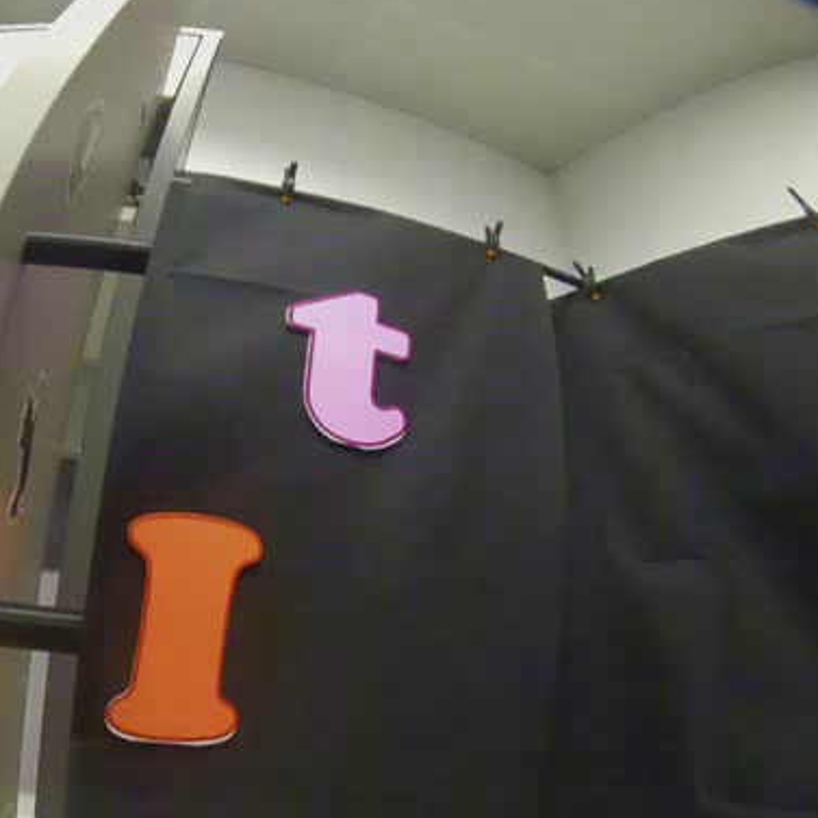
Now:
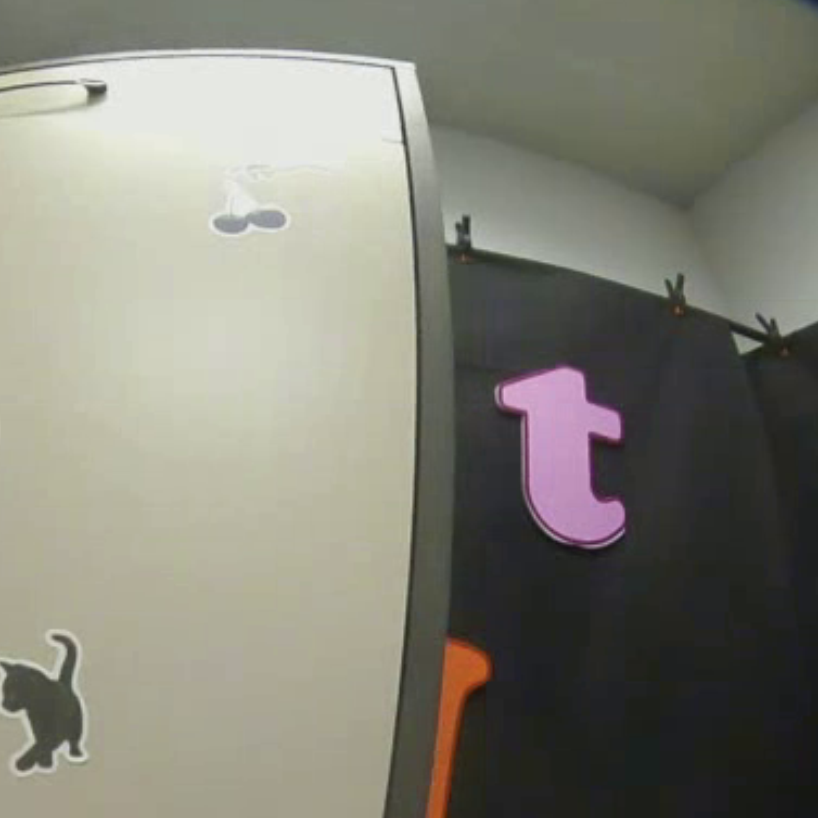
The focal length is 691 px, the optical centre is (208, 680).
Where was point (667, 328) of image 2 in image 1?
[475, 267]
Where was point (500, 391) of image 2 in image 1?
[291, 311]
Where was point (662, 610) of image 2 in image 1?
[435, 509]
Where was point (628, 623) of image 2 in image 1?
[398, 518]
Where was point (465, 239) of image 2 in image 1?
[289, 182]
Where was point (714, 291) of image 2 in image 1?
[550, 243]
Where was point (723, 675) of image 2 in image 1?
[498, 571]
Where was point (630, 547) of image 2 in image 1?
[407, 451]
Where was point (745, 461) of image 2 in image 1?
[538, 384]
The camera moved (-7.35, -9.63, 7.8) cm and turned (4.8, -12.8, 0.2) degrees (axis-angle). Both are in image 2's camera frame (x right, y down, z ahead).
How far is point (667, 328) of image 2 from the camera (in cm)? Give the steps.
In image 1: (475, 267)
Lens distortion: too large to triangulate
Depth by eye ≈ 77.0 cm
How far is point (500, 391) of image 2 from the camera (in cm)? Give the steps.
In image 1: (291, 311)
Lens distortion: too large to triangulate
Depth by eye ≈ 76.7 cm
